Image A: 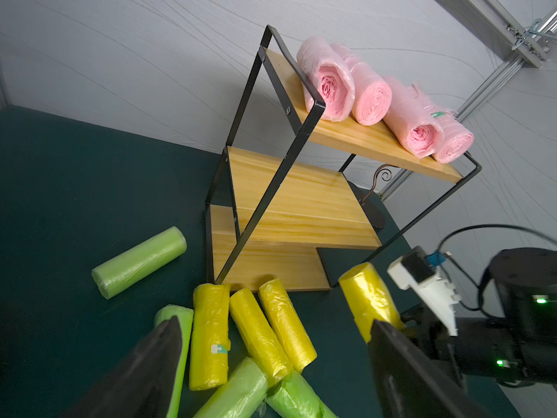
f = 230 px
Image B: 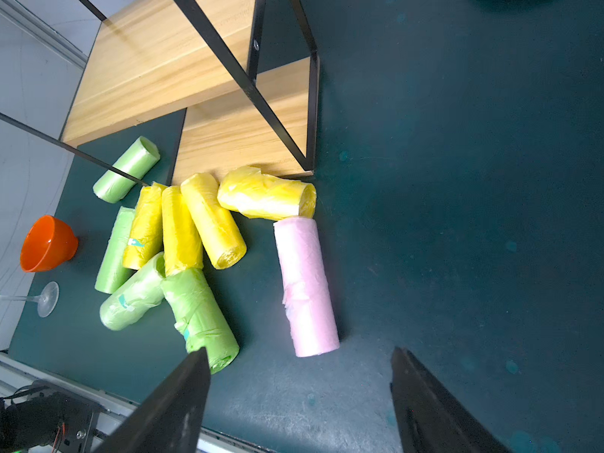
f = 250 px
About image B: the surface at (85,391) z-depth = 16.1 in.
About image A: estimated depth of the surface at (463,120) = 30.5 in.
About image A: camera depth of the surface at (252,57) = 21.7 in.
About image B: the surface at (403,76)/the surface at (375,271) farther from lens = The surface at (403,76).
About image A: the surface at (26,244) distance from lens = 14.1 in.
